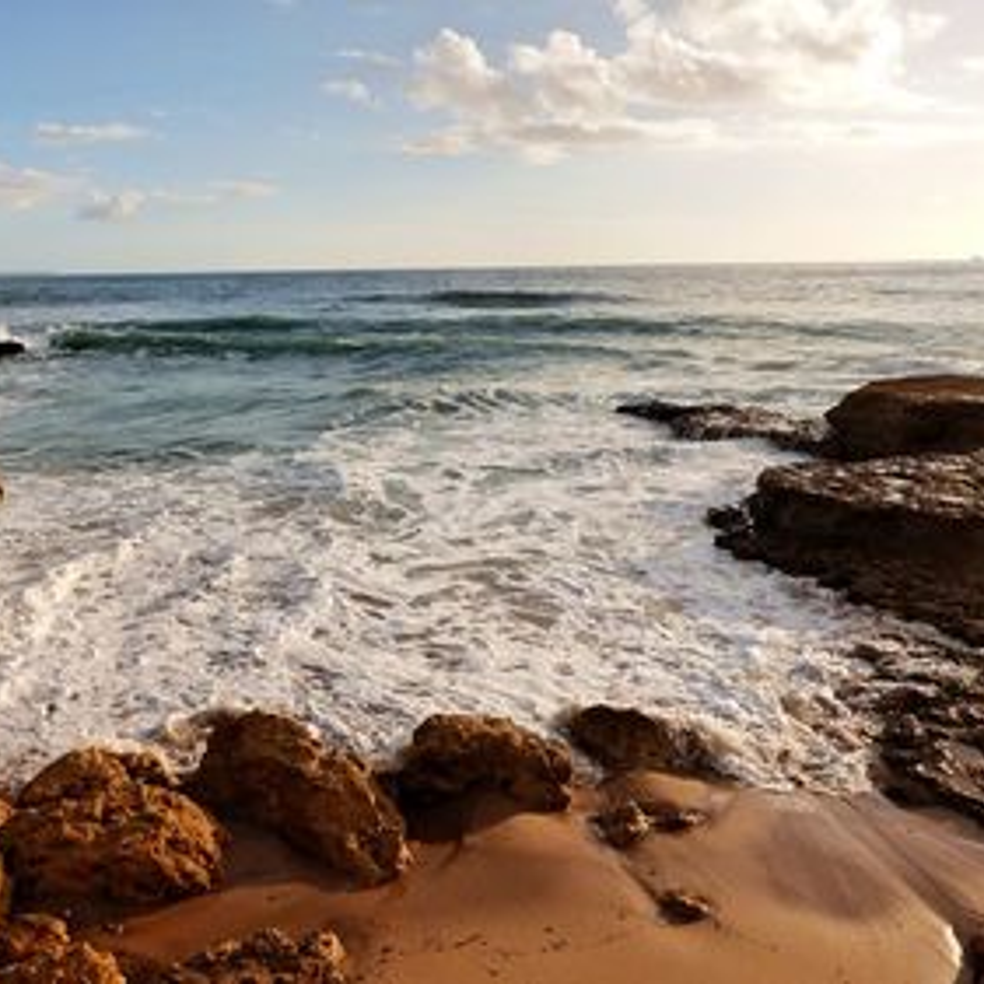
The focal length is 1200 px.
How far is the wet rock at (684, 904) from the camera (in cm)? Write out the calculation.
Edge pixels: (655, 901), (713, 915)
Actual size ≈ 19.8 cm
Size in pixels = √((713 − 655)² + (915 − 901)²) = 60 px
Distance = focal length × actual size ÷ size in pixels = 1200 × 19.8 ÷ 60 = 396.0 cm
